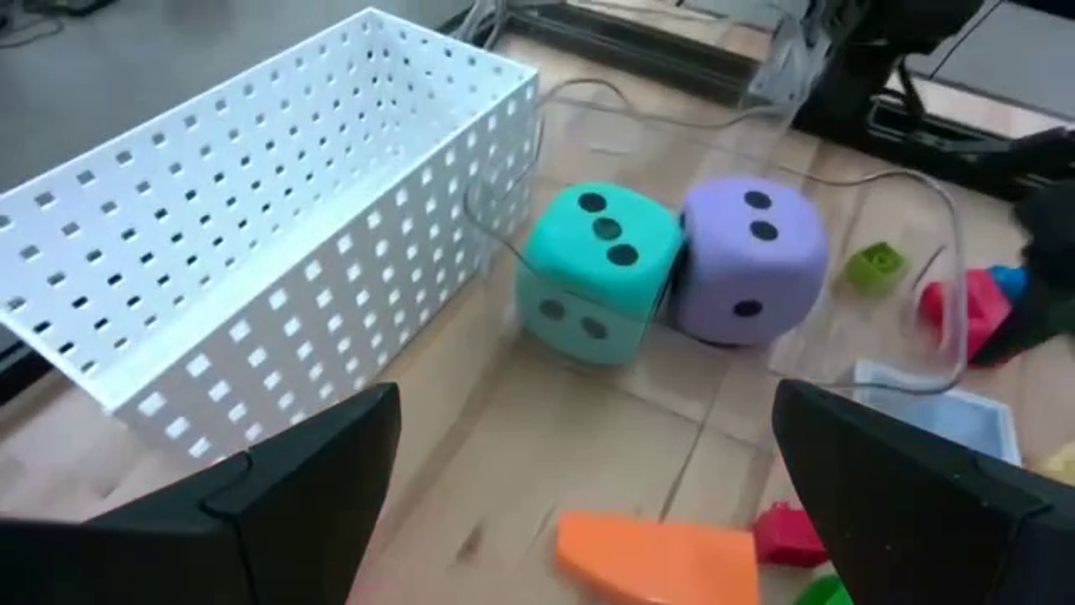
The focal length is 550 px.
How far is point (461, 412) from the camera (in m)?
0.33
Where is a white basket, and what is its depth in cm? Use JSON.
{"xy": [237, 252], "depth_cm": 37.1}
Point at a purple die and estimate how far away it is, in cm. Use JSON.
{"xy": [751, 278], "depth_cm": 31.4}
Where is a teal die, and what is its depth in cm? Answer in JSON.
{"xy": [607, 237], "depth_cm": 30.9}
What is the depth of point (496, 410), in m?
0.33
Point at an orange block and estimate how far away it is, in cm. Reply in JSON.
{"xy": [669, 563], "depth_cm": 25.3}
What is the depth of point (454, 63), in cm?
37.2
